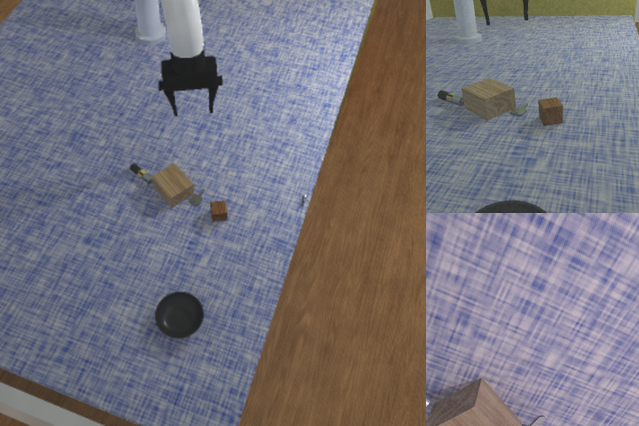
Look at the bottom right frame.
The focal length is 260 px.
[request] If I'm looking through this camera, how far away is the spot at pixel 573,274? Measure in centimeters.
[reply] 22.9 centimeters.
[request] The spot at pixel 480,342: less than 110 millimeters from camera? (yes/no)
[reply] No.
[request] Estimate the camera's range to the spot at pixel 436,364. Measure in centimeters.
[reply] 26.6 centimeters.
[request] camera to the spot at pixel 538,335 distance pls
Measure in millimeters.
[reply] 254 millimeters.
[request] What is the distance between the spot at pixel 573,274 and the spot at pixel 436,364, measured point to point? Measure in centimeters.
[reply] 16.1 centimeters.
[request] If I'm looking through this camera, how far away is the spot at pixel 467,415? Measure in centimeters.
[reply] 24.1 centimeters.
